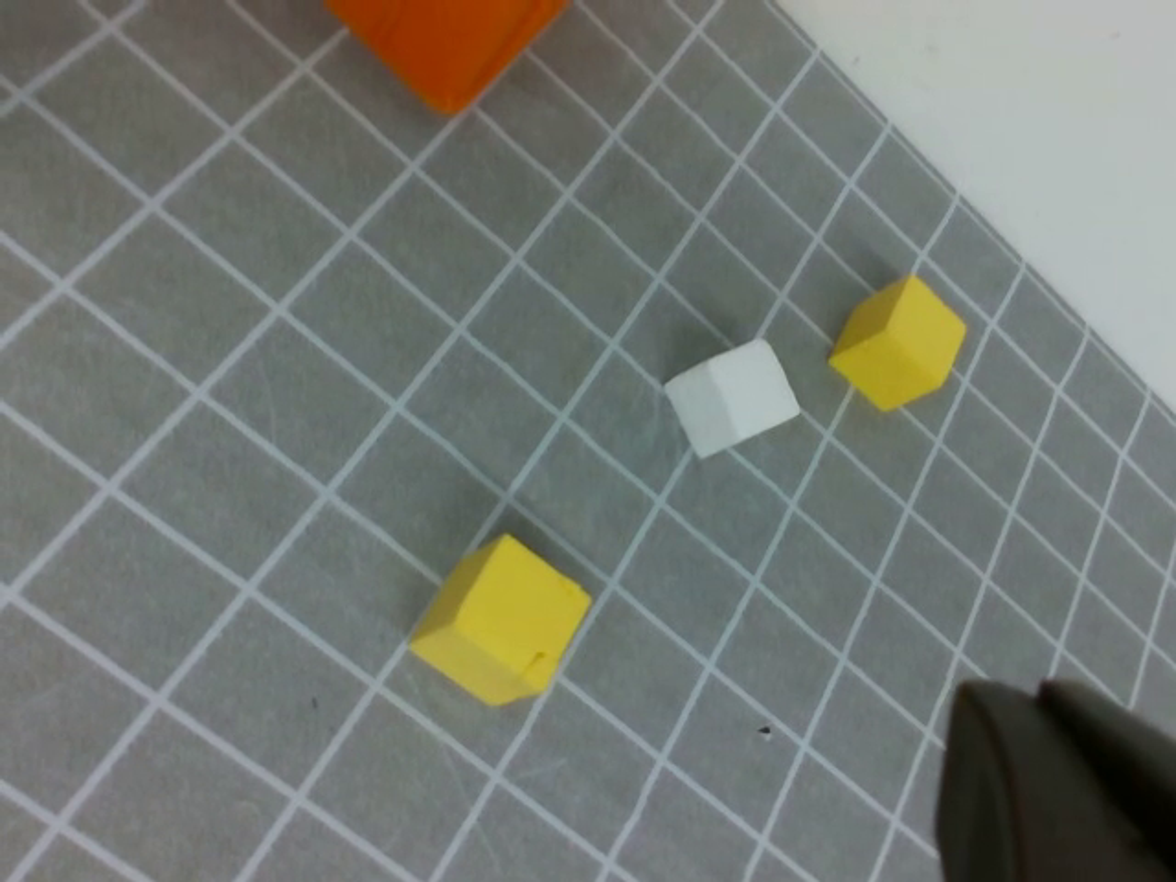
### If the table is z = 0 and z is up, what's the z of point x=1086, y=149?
5.8 centimeters

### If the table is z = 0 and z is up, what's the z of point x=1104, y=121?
7.2 centimeters

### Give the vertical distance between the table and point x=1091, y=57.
8.7 centimeters

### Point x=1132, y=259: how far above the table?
3.8 centimeters

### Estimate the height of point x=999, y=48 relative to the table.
6.0 centimeters

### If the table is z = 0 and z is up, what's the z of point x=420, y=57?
1.7 centimeters

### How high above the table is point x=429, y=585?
0.0 centimeters

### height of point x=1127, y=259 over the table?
3.6 centimeters

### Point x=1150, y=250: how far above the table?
4.8 centimeters

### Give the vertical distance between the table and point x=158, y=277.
0.0 centimeters

